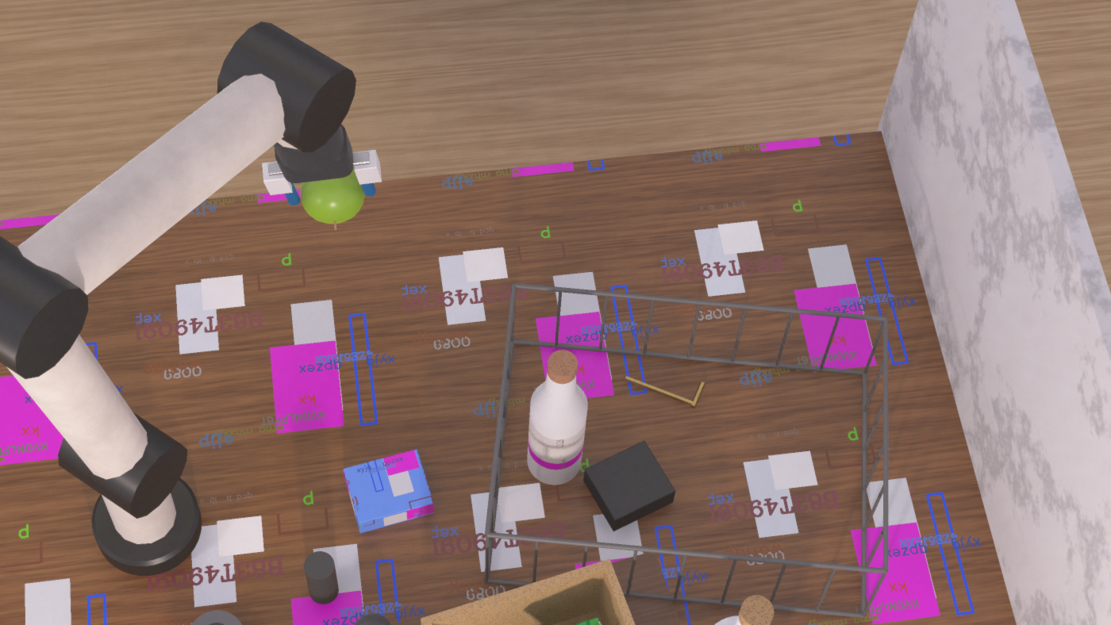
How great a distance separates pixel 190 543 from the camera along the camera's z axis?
6.747 ft

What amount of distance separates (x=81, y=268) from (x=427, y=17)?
1880mm

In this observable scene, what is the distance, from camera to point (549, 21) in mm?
3402

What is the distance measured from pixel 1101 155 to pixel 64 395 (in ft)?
7.030

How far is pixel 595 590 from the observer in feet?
6.564

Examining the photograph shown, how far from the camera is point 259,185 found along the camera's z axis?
321.4 cm

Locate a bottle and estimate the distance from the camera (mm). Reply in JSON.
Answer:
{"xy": [557, 422], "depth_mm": 2002}

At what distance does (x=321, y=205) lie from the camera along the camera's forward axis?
6.623 feet

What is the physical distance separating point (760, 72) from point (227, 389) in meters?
1.483

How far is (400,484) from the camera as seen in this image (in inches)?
82.40

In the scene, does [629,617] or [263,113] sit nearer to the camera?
[263,113]

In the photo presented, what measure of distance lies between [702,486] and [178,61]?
1572 millimetres

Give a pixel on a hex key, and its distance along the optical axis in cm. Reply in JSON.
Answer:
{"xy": [669, 394], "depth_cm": 218.3}

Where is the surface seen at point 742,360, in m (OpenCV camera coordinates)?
(0.213, 0.055, 2.208)

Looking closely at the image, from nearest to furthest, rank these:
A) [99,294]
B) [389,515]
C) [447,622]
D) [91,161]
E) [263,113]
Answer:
1. [263,113]
2. [447,622]
3. [389,515]
4. [99,294]
5. [91,161]

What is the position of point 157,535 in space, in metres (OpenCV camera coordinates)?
(-0.418, 0.235, 2.036)

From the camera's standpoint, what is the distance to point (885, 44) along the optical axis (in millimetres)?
3405

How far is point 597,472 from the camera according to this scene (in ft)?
6.902

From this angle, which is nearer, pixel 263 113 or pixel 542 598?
pixel 263 113
